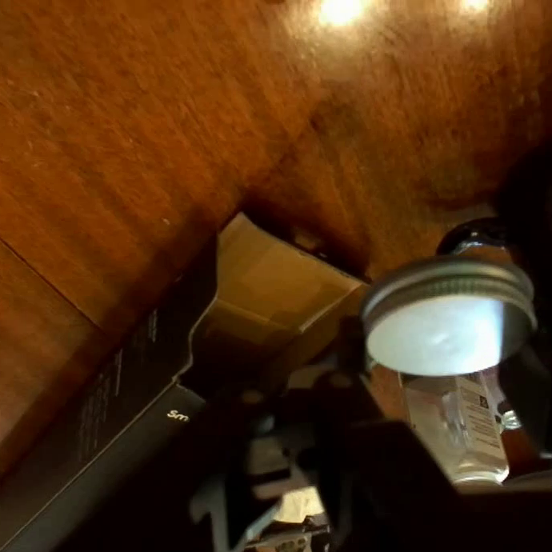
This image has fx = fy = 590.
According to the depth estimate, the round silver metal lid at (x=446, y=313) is 5.4 inches from the camera.
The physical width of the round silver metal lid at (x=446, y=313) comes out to 1.6 inches.
